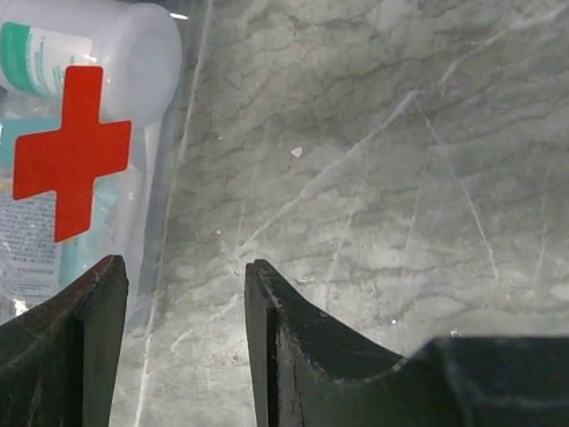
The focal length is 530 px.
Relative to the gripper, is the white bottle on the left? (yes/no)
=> Yes.
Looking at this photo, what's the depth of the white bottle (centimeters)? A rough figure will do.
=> Around 19 cm.
